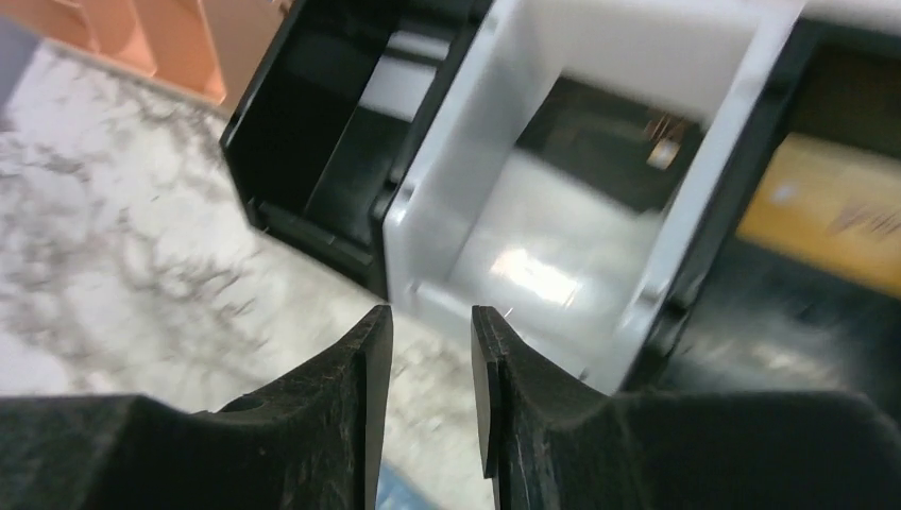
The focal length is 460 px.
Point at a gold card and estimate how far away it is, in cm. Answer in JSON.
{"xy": [823, 209], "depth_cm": 21.7}
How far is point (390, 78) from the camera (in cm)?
31.9
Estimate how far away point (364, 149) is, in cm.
31.6
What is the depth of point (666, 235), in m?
0.17
